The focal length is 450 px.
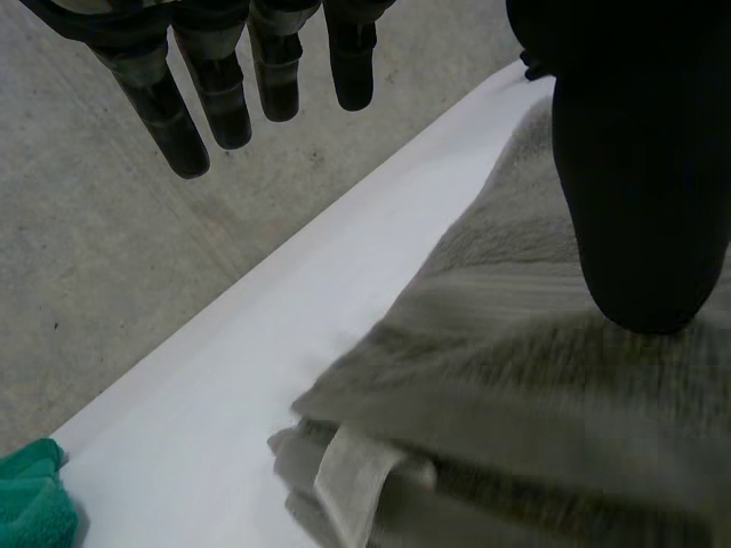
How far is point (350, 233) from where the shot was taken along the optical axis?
0.50 metres

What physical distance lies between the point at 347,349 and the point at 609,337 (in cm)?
17.5

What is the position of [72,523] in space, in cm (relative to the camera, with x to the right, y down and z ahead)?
(-18.1, 15.1, 27.4)

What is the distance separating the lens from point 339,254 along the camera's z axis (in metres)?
0.46

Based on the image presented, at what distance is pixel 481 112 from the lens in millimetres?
630

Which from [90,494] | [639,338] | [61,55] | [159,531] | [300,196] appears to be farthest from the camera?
[300,196]

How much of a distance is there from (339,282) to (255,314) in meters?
0.12

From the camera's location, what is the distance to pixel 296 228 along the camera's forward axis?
2.283 ft

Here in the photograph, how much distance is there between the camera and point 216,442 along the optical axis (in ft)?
0.93

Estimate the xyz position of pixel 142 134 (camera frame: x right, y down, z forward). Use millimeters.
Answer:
(-294, -188, 583)

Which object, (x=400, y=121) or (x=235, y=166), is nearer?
(x=235, y=166)

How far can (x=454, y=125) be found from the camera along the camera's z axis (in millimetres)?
676

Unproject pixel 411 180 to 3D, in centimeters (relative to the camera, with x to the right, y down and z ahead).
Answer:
(5.4, -11.6, 53.7)

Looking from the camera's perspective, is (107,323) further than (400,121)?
No

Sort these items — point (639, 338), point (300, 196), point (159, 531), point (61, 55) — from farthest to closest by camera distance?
point (300, 196)
point (61, 55)
point (159, 531)
point (639, 338)

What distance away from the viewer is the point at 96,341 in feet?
1.87

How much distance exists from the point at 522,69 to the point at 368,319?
2.052 ft

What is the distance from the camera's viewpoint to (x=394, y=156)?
74.0 centimetres

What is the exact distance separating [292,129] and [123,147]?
9.30 inches

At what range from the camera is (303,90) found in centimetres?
68.7

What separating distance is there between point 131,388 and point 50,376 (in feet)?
0.43

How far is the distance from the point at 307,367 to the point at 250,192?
1.399ft

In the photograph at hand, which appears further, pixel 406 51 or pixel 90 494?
pixel 406 51
